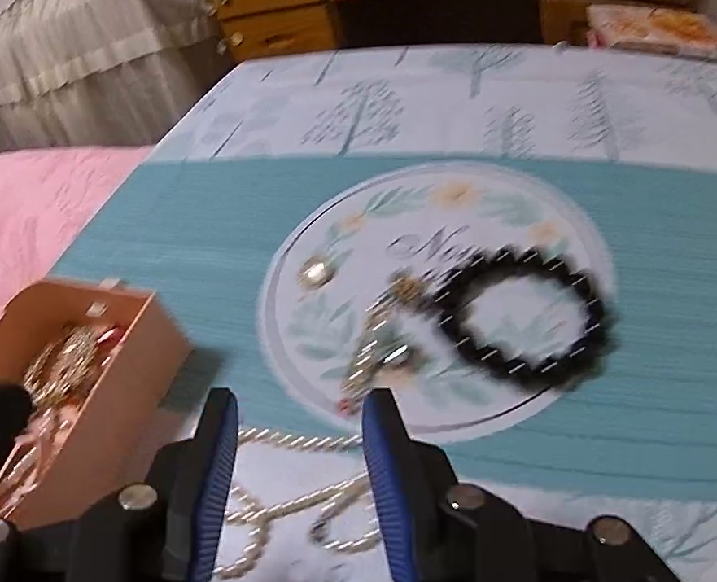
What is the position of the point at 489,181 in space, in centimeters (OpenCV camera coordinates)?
(9.0, -7.3, 32.6)

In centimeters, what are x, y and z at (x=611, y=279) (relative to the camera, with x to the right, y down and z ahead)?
(14.2, -0.5, 25.3)

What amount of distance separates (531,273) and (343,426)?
131 mm

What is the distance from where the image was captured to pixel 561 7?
863 millimetres

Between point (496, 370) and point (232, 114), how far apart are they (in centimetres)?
38.8

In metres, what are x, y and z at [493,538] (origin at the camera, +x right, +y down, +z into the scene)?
(0.022, 0.039, 0.071)

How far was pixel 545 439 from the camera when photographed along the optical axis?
206 mm

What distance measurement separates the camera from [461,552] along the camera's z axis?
0.074 metres

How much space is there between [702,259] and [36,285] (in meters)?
0.425

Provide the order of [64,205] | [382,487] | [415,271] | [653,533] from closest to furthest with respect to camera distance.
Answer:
[382,487] → [653,533] → [415,271] → [64,205]

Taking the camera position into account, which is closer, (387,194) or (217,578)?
(217,578)

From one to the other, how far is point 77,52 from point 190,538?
1643 millimetres

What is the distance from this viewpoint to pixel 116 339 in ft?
0.970

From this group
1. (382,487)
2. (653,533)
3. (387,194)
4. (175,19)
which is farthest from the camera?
(175,19)

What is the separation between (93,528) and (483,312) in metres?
0.224

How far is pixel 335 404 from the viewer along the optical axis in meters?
0.242

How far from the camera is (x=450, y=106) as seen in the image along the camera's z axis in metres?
0.401

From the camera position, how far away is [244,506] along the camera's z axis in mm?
214

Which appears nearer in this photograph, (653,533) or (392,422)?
(392,422)

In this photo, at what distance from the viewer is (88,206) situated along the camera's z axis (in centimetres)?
68.3

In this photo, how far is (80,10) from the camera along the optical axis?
1.129 metres

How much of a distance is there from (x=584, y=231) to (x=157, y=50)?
128.0cm

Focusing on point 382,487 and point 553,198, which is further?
point 553,198
